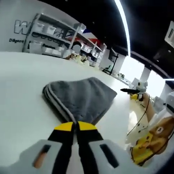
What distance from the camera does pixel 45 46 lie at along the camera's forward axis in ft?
7.16

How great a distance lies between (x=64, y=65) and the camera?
2.445 ft

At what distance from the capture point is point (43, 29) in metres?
1.45

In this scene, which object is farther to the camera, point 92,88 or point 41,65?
point 41,65

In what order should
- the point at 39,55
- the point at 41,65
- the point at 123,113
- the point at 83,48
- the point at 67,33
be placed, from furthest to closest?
the point at 83,48 → the point at 67,33 → the point at 39,55 → the point at 41,65 → the point at 123,113

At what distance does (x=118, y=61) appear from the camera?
5.59 meters

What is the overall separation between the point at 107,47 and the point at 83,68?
17.267ft

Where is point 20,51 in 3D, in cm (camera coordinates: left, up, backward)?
(204.8, 113.2, -152.7)

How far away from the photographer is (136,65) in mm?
4772

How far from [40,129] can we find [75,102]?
0.12m

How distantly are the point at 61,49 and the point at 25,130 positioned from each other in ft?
8.72

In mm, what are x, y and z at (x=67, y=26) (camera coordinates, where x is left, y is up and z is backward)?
(589, 2061, -1931)

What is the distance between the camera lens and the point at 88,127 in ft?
0.32

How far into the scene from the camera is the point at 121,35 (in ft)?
10.17

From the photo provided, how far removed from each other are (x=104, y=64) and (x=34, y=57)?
5.62 metres

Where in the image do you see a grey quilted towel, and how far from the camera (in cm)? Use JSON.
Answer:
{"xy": [82, 97], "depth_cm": 23.8}

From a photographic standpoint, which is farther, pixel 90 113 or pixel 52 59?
pixel 52 59

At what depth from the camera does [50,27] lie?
138.6cm

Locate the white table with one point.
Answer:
(0, 90)
